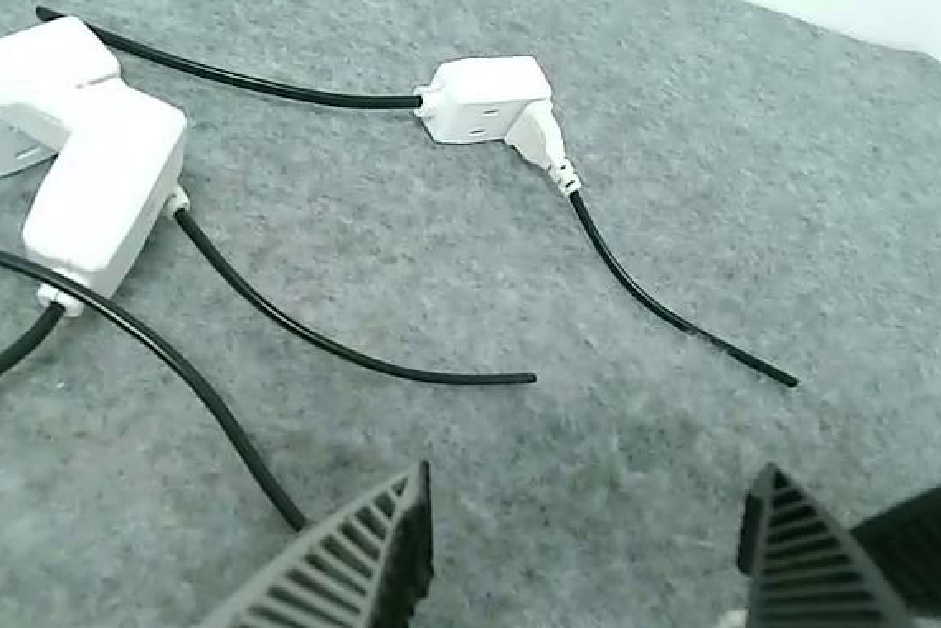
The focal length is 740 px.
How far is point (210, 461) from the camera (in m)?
0.19
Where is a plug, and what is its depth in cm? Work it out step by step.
Position in the image: (474, 98)
Edge pixels: (481, 58), (485, 140)
Apparent size = sqrt((485 - 481)^2 + (140 - 58)^2) = 82 px
Actual size: about 3.1 cm
Depth = focal length * actual size / apparent size = 740 * 3.1 / 82 = 28.0 cm
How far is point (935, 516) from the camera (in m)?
0.12
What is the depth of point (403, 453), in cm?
22.1
